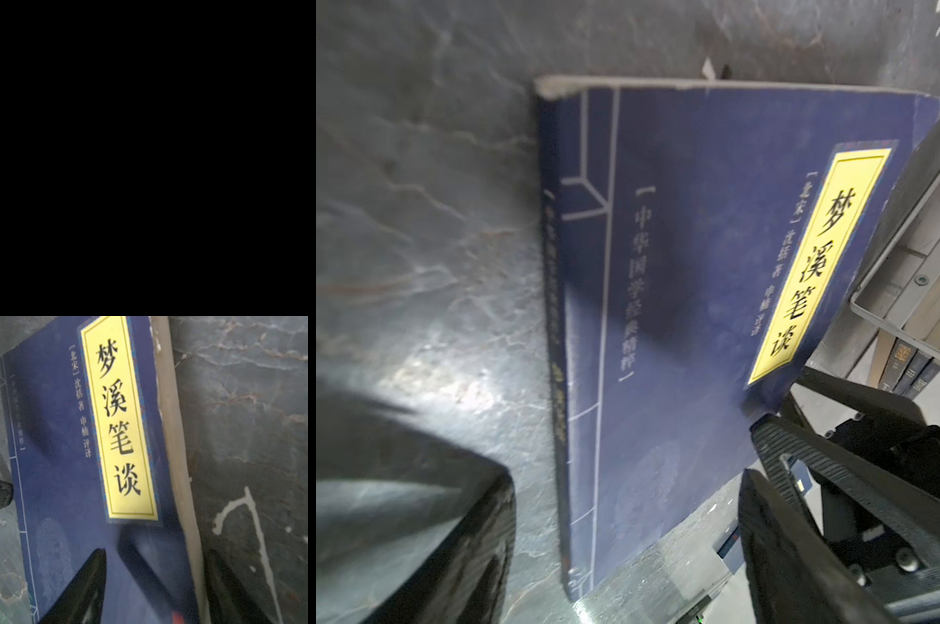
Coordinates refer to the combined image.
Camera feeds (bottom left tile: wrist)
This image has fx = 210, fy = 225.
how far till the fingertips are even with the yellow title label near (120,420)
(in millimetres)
approx. 27 mm

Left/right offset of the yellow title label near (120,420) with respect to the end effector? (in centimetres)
left 1.4 cm

